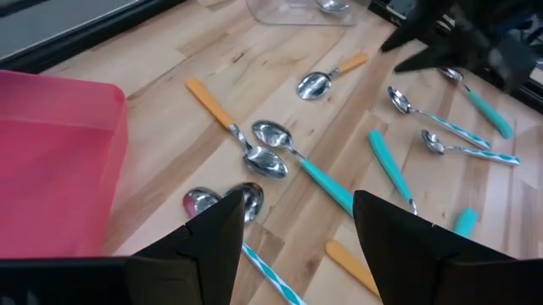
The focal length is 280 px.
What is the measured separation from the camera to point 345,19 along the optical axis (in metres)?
0.56

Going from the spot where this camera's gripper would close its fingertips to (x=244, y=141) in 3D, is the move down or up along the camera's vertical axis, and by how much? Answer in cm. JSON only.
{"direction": "up", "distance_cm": 3.6}

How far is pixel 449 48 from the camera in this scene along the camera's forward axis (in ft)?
0.92

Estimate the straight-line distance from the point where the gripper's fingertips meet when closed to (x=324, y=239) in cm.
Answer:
22.6

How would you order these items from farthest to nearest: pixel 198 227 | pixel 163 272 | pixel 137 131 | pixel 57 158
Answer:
1. pixel 137 131
2. pixel 57 158
3. pixel 198 227
4. pixel 163 272

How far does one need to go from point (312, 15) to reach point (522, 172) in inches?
18.41

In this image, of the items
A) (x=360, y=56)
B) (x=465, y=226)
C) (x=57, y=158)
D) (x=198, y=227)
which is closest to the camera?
(x=198, y=227)

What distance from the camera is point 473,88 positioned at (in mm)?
559

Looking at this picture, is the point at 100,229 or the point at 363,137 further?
the point at 363,137

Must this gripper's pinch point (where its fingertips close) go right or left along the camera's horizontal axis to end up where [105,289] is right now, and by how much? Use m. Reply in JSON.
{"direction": "left", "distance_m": 0.033}

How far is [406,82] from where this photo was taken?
511 millimetres

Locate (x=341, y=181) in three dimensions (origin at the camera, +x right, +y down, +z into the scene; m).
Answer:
(0.089, 0.035, 0.362)

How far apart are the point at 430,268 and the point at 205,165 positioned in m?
0.29

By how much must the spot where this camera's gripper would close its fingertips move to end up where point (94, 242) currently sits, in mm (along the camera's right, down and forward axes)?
(-170, 59, 133)

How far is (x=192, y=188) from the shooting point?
0.31 meters

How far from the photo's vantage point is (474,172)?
434 millimetres

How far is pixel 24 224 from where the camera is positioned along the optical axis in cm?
24.9

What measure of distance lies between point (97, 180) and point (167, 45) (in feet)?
0.75

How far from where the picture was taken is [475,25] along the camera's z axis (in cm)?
27.3

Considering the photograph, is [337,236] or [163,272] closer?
[163,272]

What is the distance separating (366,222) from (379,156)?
1.055 ft

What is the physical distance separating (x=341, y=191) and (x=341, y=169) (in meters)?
0.04

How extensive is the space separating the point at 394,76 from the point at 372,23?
0.16 metres

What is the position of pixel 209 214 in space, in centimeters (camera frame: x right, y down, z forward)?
(-1.9, 1.8, 8.2)

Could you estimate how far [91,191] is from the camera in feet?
0.91

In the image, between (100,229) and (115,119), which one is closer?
(100,229)

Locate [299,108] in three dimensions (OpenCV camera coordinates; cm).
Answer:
(3.7, -7.0, 40.9)
